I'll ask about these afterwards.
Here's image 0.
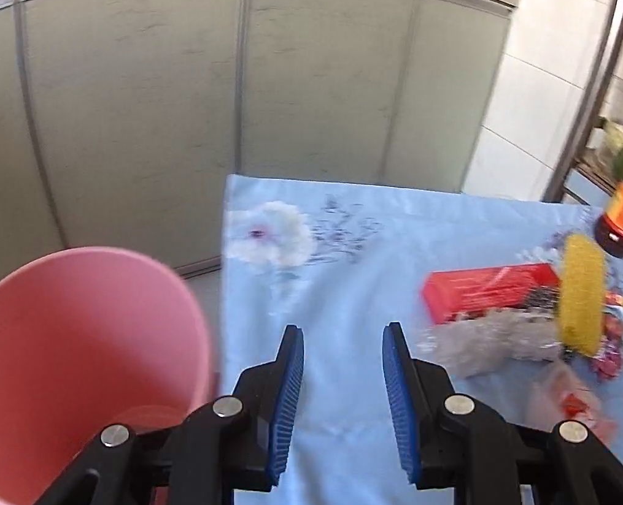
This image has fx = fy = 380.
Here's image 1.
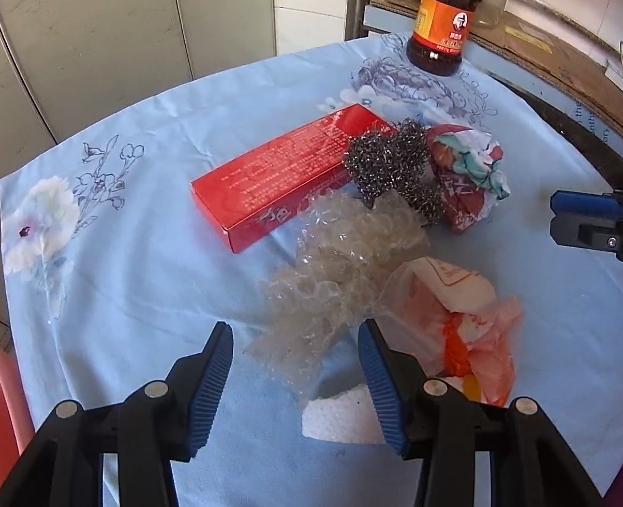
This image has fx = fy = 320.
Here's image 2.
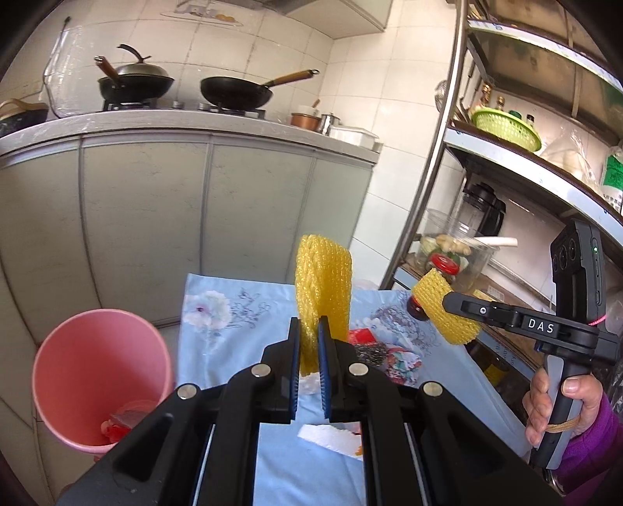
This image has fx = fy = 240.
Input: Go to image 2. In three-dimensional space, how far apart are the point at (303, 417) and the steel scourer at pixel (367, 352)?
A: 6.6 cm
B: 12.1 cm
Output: B: 12.1 cm
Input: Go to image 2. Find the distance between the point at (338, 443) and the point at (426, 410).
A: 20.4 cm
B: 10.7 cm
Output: A: 20.4 cm
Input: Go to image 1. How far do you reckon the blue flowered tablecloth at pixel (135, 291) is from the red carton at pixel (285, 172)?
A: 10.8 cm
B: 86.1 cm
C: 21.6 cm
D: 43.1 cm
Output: A: 10.8 cm
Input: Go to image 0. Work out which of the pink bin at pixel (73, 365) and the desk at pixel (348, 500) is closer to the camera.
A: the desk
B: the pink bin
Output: A: the desk
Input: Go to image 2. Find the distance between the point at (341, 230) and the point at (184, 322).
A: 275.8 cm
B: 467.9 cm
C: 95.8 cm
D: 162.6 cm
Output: C: 95.8 cm
